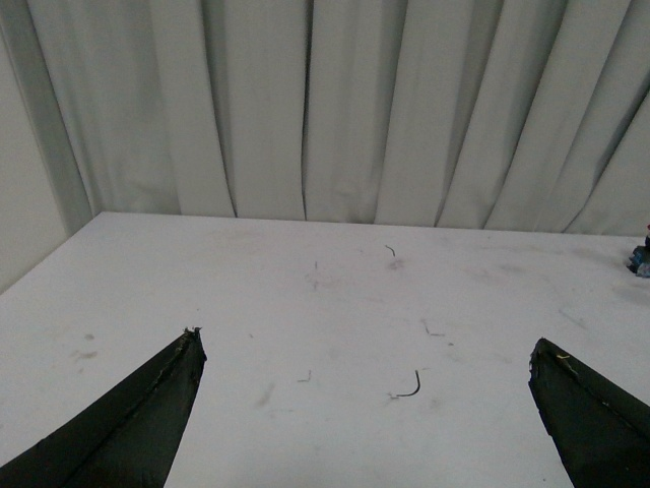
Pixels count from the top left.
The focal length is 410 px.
The camera's distance to the surface at <177, 115> is greater than its distance to the surface at <408, 358> by 14.0 cm.
The surface at <408, 358> and the surface at <380, 103> sit about 35.6 cm from each other.
The real-world distance between the surface at <177, 115> and the surface at <416, 99> is approximately 34.4 cm.
Comparing how far the surface at <79, 420> and the surface at <585, 28> are from the camera, the nearer is the surface at <79, 420>.
The surface at <17, 275> lies at a distance from the surface at <585, 28> of about 81.1 cm.
From where the picture was taken, the surface at <416, 99> is about 56.4 cm away.
